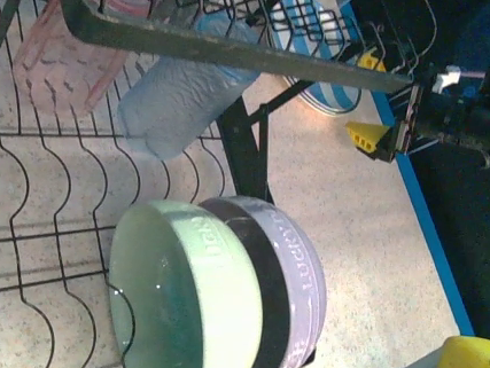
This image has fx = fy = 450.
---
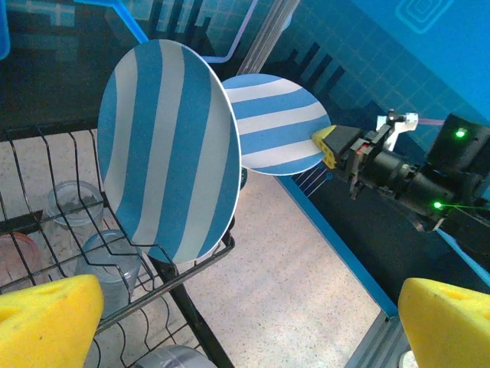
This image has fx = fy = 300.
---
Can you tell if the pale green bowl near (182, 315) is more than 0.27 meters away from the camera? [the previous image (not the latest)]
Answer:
yep
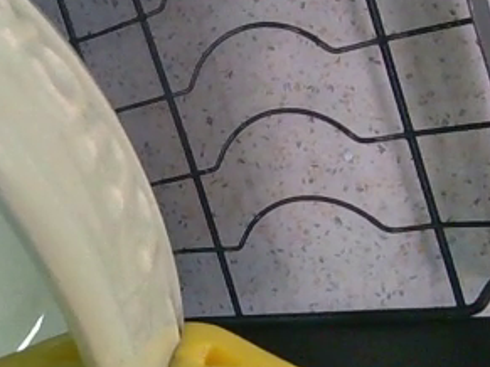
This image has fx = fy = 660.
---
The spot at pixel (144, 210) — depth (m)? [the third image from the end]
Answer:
0.318
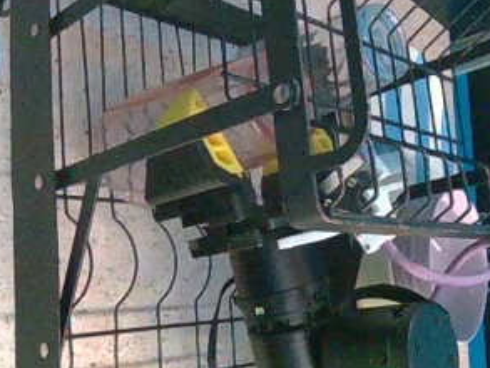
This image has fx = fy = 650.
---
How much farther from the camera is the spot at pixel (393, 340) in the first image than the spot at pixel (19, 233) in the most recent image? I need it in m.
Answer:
0.227
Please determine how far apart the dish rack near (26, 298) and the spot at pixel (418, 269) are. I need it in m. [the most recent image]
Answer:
0.335
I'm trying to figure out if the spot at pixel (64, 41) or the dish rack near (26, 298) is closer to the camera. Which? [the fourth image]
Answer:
dish rack near (26, 298)
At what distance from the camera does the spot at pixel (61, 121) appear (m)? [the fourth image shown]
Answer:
0.462
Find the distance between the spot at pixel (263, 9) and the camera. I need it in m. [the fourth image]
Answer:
0.276
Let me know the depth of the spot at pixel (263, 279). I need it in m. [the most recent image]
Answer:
0.382
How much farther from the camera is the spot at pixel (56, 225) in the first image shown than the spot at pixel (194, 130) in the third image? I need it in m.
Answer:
0.072
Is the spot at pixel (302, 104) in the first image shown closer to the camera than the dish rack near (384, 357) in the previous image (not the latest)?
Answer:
nope
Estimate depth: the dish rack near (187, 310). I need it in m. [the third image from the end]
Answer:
0.447
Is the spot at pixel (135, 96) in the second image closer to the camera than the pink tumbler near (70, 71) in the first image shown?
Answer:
yep
